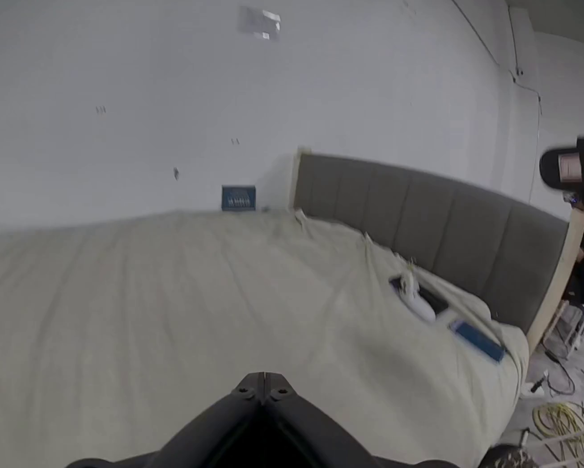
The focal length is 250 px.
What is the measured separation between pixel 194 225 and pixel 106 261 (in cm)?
38.3

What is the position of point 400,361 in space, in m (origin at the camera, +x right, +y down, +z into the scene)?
(0.190, 0.208, 0.371)

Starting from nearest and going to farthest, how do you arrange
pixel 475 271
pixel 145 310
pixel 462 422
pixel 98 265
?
1. pixel 462 422
2. pixel 145 310
3. pixel 98 265
4. pixel 475 271

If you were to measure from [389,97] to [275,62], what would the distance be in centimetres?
89.1

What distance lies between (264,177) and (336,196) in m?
0.424

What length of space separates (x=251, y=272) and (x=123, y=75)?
968 mm

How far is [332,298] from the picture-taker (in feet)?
1.713

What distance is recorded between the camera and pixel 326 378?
0.322m

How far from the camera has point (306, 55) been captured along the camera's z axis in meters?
1.159

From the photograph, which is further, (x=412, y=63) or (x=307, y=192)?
(x=412, y=63)

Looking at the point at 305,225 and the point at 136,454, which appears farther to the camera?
the point at 305,225

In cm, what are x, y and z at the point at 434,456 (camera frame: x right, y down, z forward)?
(19.3, 26.8, 20.2)

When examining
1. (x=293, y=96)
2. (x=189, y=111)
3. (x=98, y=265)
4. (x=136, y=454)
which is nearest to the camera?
(x=136, y=454)

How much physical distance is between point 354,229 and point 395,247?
19.2 cm

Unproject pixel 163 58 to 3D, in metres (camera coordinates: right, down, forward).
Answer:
(-0.509, -0.764, 0.823)

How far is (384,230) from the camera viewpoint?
32.07 inches

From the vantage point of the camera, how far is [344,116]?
1408mm

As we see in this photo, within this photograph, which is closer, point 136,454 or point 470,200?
point 136,454

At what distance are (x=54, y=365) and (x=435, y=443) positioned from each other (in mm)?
538

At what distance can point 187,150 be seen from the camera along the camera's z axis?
3.333 feet

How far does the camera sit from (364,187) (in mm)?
888

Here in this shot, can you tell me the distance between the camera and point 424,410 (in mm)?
275

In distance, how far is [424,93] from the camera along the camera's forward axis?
1.737 meters
